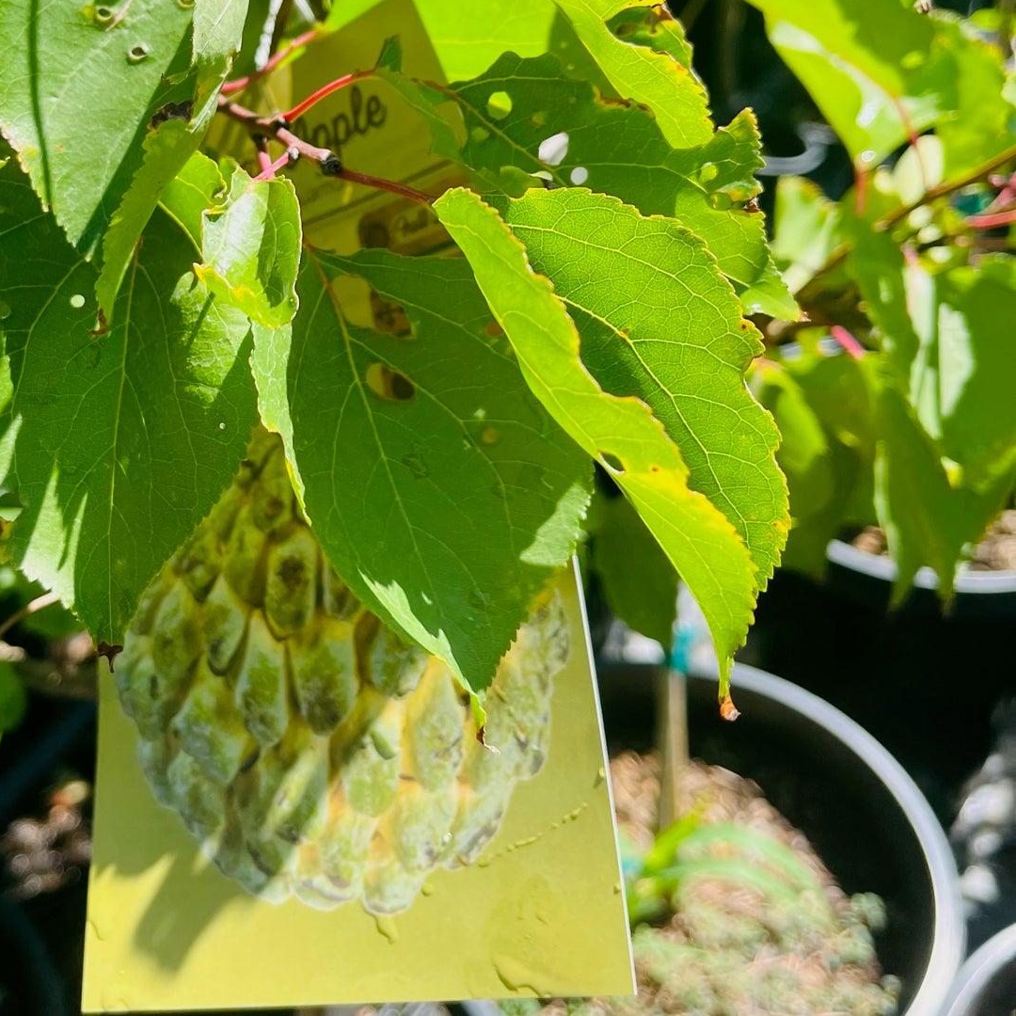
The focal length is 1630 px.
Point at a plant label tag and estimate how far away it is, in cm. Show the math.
Location: (384, 774)
Opposite edges: (352, 1003), (376, 7)
Apparent size = √((376 - 352)² + (1003 - 7)²) = 996 px
Actual size ≈ 19.8 cm
Depth = focal length · actual size / apparent size = 1630 · 19.8 / 996 = 32.4 cm
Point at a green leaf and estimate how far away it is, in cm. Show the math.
Location: (624, 365)
Opposite edges: (530, 194), (762, 585)
Apparent size = √((762 - 530)² + (585 - 194)²) = 455 px
Actual size ≈ 7.2 cm
Depth = focal length · actual size / apparent size = 1630 · 7.2 / 455 = 25.8 cm
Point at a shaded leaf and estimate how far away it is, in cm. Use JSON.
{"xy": [71, 391], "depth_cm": 27.4}
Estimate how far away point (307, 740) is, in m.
0.33
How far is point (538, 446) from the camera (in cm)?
28.5
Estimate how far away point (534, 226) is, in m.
0.27
